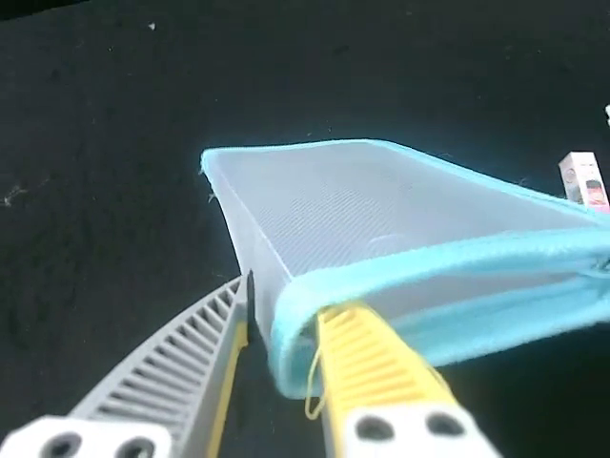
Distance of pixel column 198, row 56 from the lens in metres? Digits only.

0.418

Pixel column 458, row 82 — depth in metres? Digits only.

0.369

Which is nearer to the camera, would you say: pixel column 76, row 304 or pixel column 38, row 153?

pixel column 76, row 304

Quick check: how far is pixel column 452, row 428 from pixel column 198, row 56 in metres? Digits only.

0.413

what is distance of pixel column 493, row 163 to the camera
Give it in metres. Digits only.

0.329

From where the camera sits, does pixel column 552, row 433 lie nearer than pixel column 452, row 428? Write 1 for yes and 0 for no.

0

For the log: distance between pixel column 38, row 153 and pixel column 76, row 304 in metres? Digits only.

0.154

